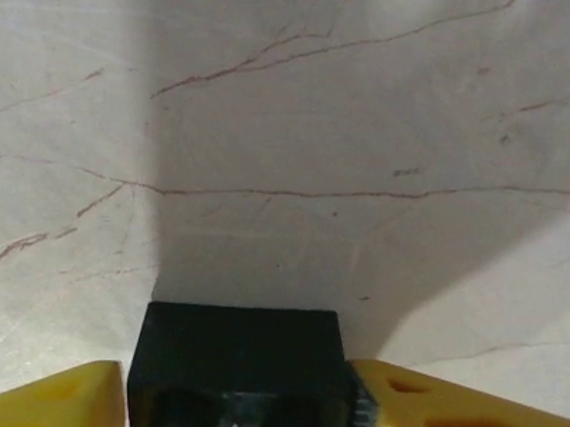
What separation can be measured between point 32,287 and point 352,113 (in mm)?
61

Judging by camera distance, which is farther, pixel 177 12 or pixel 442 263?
pixel 442 263

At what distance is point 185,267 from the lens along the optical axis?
9.2 cm

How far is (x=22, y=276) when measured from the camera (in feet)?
0.302

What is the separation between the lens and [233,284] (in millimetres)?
94

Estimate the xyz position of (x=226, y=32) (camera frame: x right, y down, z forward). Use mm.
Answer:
(-8, -25, 75)

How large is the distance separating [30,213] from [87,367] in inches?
1.02

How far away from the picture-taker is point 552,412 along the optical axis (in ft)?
0.359

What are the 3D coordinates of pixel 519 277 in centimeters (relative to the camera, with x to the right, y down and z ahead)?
(3.7, 1.0, 9.5)

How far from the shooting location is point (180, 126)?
0.081m

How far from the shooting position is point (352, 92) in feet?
0.260

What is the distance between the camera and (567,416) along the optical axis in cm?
11.0

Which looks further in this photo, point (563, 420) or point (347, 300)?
point (347, 300)

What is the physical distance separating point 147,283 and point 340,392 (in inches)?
1.40

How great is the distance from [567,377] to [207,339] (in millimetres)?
64

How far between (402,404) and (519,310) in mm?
33

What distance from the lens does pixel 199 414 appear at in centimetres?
8.0

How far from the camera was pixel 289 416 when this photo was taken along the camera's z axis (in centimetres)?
8.1

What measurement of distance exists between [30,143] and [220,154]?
2.9 centimetres

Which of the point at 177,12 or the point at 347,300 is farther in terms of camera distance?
the point at 347,300

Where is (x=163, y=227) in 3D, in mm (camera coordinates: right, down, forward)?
(-19, 2, 89)
